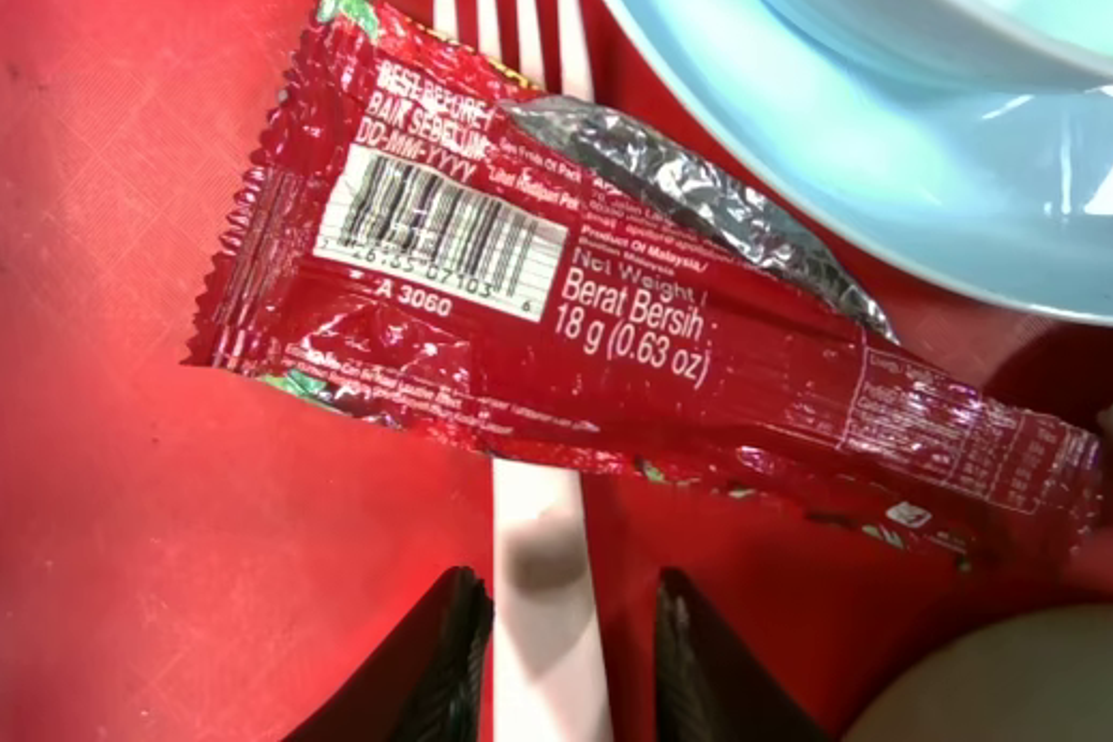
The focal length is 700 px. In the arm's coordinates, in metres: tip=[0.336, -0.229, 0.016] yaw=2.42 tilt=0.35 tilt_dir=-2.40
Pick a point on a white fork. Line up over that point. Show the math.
White fork: pixel (528, 532)
Going straight down, the gripper lands at: (561, 558)
Offset right in the picture ~ -0.005 m
Offset up in the picture ~ 0.005 m
Picture right, in the arm's axes = (cos(yaw), sin(yaw)) = (cos(2.42), sin(2.42)) = (-0.751, 0.661)
Picture up, in the arm's axes = (-sin(yaw), cos(yaw)) = (-0.661, -0.751)
Move = offset right * picture right + offset up * picture up = -0.005 * (-0.751, 0.661) + 0.005 * (-0.661, -0.751) = (0.000, -0.007) m
Target = tip + move = (0.336, -0.229) + (0.000, -0.007) = (0.336, -0.236) m
Length of the move = sqrt(0.000**2 + (-0.007)**2) = 0.007 m
Lined up to begin with (within 0.02 m)? 0.007 < 0.02, so yes
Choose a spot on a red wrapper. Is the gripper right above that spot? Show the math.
Red wrapper: pixel (614, 335)
Going straight down, the gripper lands at: (561, 558)
Offset right in the picture ~ 0.007 m
Offset up in the picture ~ 0.037 m
Picture right, in the arm's axes = (cos(yaw), sin(yaw)) = (cos(2.42), sin(2.42)) = (-0.751, 0.661)
Picture up, in the arm's axes = (-sin(yaw), cos(yaw)) = (-0.661, -0.751)
Move = offset right * picture right + offset up * picture up = 0.007 * (-0.751, 0.661) + 0.037 * (-0.661, -0.751) = (-0.030, -0.023) m
Target = tip + move = (0.336, -0.229) + (-0.030, -0.023) = (0.306, -0.252) m
Length of the move = sqrt((-0.030)**2 + (-0.023)**2) = 0.038 m
Lined up (within 0.02 m)? 0.038 >= 0.02, so no
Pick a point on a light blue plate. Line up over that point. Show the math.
Light blue plate: pixel (912, 206)
Going straight down, the gripper lands at: (561, 558)
Offset right in the picture ~ 0.052 m
Offset up in the picture ~ 0.055 m
Picture right, in the arm's axes = (cos(yaw), sin(yaw)) = (cos(2.42), sin(2.42)) = (-0.751, 0.661)
Picture up, in the arm's axes = (-sin(yaw), cos(yaw)) = (-0.661, -0.751)
Move = offset right * picture right + offset up * picture up = 0.052 * (-0.751, 0.661) + 0.055 * (-0.661, -0.751) = (-0.075, -0.007) m
Target = tip + move = (0.336, -0.229) + (-0.075, -0.007) = (0.261, -0.236) m
Length of the move = sqrt((-0.075)**2 + (-0.007)**2) = 0.075 m
Lined up to begin with (within 0.02 m)? 0.075 >= 0.02, so no
